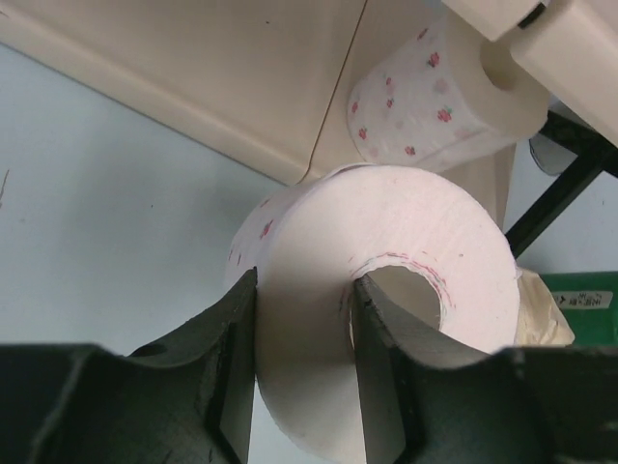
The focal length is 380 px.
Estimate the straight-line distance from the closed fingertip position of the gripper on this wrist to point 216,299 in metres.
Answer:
0.155

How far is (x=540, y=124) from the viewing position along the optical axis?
26.5cm

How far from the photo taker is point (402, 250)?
0.454 ft

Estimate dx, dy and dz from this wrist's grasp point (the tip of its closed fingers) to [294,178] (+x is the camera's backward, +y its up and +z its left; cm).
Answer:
(-16.0, 6.4, 1.2)

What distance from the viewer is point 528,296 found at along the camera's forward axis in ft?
0.863

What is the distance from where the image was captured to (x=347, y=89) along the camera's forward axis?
33.8cm

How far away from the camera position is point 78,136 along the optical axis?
259 mm

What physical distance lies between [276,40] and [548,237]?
417 millimetres

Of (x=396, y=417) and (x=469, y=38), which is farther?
(x=469, y=38)

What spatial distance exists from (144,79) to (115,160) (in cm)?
6.0

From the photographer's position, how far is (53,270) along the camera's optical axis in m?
0.241

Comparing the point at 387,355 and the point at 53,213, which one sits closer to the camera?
the point at 387,355

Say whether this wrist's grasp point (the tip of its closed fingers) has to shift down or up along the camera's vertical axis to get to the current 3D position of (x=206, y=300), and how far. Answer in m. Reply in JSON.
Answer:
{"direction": "down", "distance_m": 0.031}

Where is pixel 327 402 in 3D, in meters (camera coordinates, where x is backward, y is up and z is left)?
(-0.134, -0.060, -0.006)

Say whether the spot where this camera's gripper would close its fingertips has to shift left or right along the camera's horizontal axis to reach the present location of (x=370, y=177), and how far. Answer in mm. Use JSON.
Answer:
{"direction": "right", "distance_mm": 23}

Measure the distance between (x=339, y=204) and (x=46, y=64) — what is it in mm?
246

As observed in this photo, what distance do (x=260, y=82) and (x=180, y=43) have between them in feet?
0.209

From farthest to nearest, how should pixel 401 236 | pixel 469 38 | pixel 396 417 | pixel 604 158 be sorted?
1. pixel 604 158
2. pixel 469 38
3. pixel 401 236
4. pixel 396 417

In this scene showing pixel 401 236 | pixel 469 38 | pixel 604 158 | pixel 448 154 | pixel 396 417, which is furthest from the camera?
pixel 604 158

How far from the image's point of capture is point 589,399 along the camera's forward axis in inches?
1.23

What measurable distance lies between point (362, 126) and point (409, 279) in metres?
0.206

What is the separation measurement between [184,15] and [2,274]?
21.6cm

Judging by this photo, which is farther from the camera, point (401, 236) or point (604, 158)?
point (604, 158)

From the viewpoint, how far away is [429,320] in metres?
0.147

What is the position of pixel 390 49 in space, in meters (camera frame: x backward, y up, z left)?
(-0.371, 0.183, -0.077)

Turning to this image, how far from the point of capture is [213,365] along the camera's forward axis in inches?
2.81

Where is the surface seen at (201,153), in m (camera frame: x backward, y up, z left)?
(-0.296, 0.064, 0.087)
